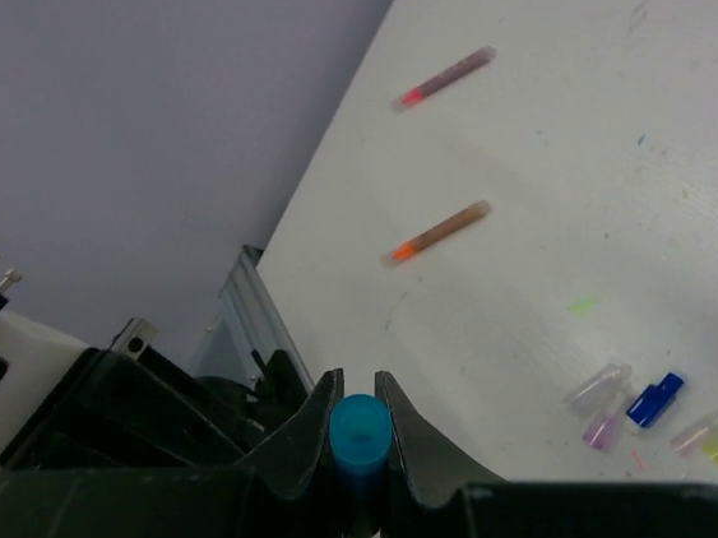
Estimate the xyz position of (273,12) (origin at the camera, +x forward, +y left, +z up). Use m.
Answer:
(0.553, 0.094, 0.281)

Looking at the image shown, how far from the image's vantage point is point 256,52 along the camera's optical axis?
1.872ft

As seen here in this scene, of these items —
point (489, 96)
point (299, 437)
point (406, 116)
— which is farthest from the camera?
point (406, 116)

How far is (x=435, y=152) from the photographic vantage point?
45.9 cm

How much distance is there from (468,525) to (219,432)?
0.184 metres

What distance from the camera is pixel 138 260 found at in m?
0.658

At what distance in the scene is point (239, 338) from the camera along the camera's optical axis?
665 millimetres

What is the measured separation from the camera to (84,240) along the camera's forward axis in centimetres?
61.1

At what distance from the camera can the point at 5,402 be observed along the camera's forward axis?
0.168 m

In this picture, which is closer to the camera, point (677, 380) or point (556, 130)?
point (677, 380)

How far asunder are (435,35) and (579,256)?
28.3cm

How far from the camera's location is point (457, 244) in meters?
0.417

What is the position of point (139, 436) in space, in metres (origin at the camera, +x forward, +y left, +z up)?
(0.179, 0.079, -0.060)

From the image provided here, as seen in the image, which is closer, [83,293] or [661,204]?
[661,204]

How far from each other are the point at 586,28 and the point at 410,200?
0.641 ft

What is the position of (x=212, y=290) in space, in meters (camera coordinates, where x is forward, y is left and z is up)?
(0.736, 0.214, -0.031)

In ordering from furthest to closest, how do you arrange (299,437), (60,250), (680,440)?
(60,250), (680,440), (299,437)

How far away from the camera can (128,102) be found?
54.3 centimetres

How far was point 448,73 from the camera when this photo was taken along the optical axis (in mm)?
461

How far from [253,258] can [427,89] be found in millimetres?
347

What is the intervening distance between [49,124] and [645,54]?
0.547m

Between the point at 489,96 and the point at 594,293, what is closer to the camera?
the point at 594,293

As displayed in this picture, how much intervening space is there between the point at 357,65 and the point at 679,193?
438 mm
